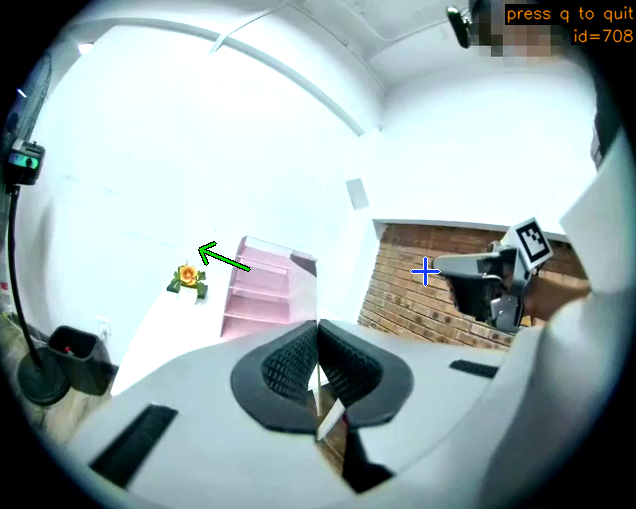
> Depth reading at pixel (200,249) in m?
0.586m.
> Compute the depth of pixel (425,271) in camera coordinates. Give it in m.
0.791m.
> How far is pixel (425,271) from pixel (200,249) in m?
1.217m.
